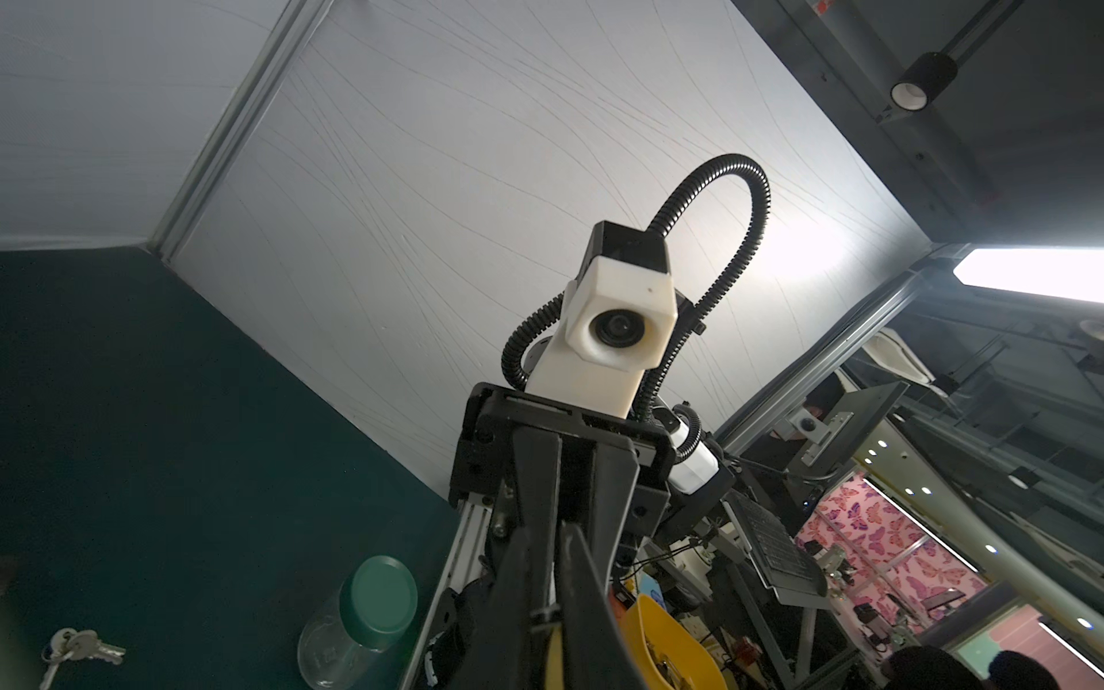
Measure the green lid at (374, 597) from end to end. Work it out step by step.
Actual span: about 7.9 cm
Endpoints: (351, 574), (406, 629)
Span in pixels = sqrt((406 - 351)^2 + (629 - 574)^2) = 78 px
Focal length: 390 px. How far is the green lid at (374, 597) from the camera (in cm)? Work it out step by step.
Distance = focal length * actual span / span in pixels = 390 * 7.9 / 78 = 39.5 cm
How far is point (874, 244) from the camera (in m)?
0.68
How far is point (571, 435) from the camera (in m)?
0.17
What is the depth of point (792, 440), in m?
0.76
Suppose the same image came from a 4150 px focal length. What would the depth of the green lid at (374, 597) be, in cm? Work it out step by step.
Distance = focal length * actual span / span in pixels = 4150 * 7.9 / 78 = 420.3 cm
